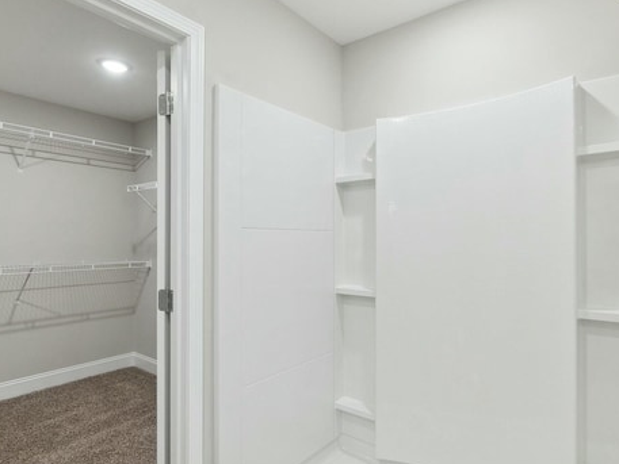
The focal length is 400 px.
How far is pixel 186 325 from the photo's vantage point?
1.61m

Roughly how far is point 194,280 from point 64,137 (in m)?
2.59

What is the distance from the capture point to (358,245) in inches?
92.1

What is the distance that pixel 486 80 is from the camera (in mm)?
1982

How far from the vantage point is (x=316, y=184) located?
7.26ft

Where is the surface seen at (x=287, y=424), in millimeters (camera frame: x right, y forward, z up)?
(-105, 2019, -982)

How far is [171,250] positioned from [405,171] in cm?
119

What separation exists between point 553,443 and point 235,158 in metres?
1.81

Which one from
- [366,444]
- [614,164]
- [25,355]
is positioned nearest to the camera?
[614,164]

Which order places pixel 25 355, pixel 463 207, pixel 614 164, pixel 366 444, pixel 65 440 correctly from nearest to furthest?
pixel 614 164 < pixel 463 207 < pixel 366 444 < pixel 65 440 < pixel 25 355

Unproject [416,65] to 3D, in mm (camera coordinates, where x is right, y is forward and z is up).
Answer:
(609, 2231, 938)

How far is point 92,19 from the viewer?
2278 mm

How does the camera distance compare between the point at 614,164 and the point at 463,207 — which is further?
the point at 463,207

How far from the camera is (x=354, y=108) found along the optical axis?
2498 millimetres

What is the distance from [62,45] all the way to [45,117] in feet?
4.44

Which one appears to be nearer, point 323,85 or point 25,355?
point 323,85

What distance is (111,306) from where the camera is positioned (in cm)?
408

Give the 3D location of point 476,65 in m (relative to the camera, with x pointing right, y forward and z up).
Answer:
(0.86, 2.02, 0.86)

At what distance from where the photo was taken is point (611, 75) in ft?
5.31

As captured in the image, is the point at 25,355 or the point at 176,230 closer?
the point at 176,230

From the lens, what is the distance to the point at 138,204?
4.20 m

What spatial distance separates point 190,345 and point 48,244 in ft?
9.17

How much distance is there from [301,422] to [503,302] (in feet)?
3.96
